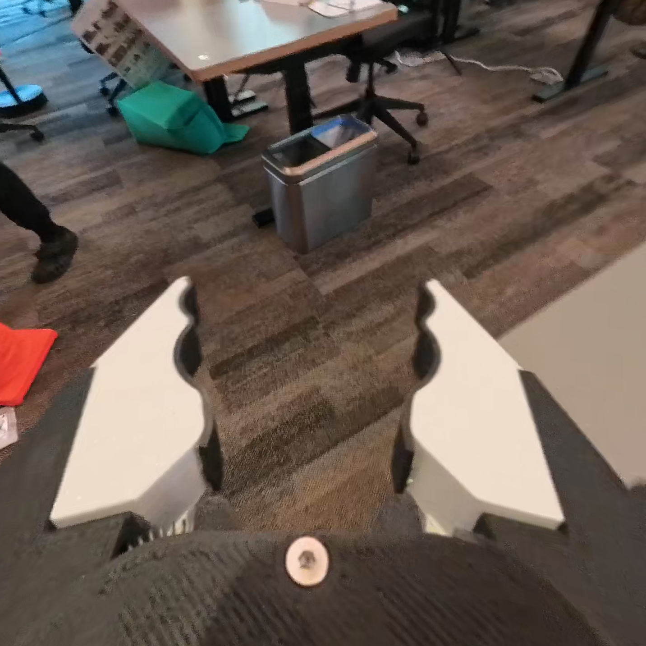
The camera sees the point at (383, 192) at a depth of 68.6 inches.
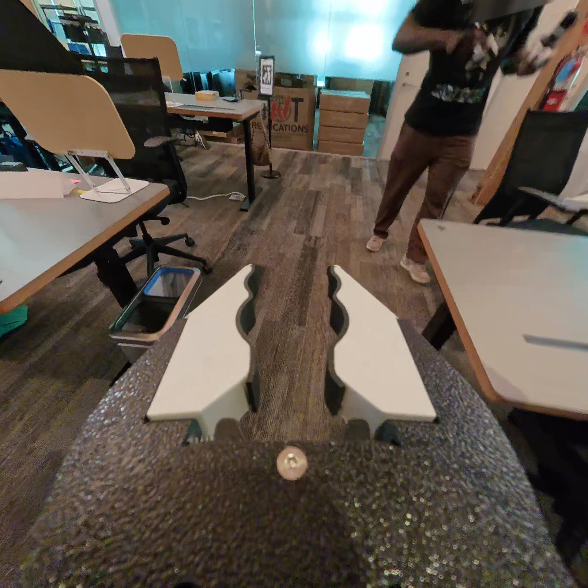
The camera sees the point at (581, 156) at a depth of 103.7 inches.
